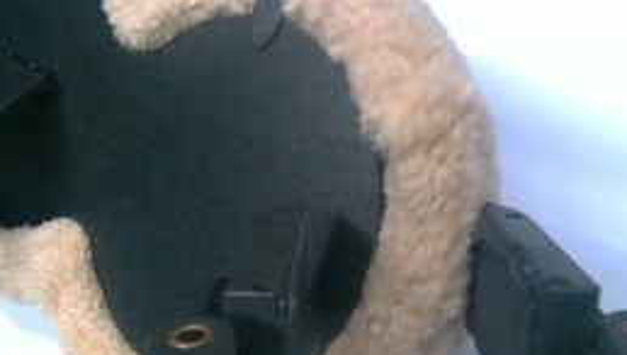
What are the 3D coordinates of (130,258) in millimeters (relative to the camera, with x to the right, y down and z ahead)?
(-54, 24, 158)

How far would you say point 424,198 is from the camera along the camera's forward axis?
3.70 inches

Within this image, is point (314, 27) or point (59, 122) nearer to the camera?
point (314, 27)

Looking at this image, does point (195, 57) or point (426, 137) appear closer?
point (426, 137)

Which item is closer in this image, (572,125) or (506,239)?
(506,239)

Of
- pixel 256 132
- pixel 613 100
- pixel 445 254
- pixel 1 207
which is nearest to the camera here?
pixel 445 254

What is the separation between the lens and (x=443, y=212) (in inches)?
3.69

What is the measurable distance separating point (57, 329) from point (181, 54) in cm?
10.0

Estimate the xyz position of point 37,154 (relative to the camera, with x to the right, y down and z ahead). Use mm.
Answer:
(-90, -7, 178)

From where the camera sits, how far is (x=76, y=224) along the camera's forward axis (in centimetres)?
17.0

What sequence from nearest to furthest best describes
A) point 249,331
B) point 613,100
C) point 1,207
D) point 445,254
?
1. point 249,331
2. point 445,254
3. point 613,100
4. point 1,207

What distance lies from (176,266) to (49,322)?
0.202 ft

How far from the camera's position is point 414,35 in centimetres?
9.6

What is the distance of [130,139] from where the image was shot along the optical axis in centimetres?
15.3

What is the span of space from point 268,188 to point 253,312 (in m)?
0.048

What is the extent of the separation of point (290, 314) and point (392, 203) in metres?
0.033

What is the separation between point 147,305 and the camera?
15.4 cm

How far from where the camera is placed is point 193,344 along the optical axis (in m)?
0.067

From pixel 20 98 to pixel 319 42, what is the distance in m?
0.112

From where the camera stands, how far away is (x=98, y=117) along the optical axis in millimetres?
162

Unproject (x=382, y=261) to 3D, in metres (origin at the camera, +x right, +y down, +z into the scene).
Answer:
(0.013, 0.016, 0.099)

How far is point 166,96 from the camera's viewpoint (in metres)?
0.139
